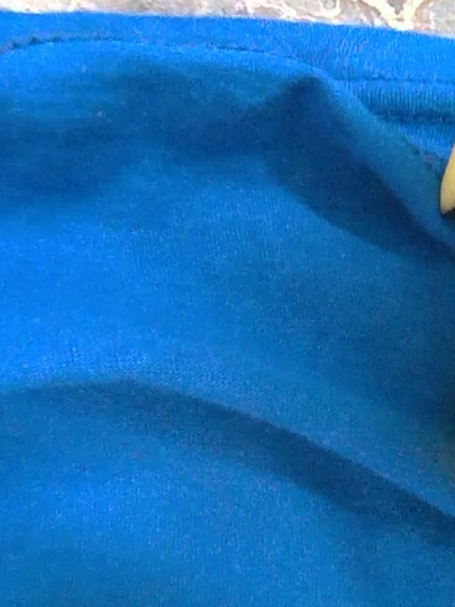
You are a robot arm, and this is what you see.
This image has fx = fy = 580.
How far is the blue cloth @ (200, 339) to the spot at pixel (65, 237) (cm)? 2.9
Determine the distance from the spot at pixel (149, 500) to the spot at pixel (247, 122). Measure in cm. 6.3
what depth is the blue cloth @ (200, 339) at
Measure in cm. 9.0
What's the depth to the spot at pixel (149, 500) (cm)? 8.7
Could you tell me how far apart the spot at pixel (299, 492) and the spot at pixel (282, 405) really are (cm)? 1.4
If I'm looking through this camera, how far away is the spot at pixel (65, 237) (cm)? 9.7
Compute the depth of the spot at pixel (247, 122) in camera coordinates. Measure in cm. 9.8
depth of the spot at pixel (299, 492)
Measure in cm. 8.6
